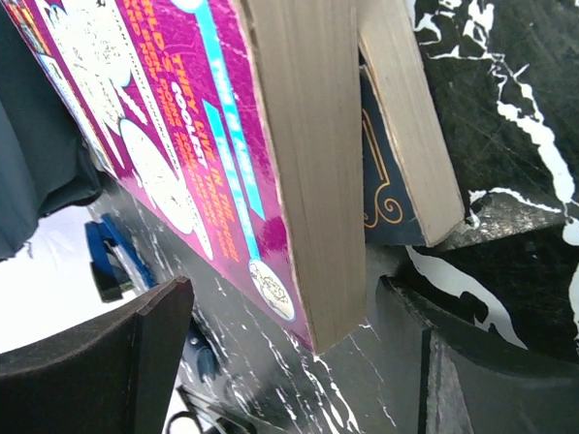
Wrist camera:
Is the book at (206,86) sitting left or right of the fingertips?
Answer:
Compared with the jaws, the book at (206,86) is off to the left.
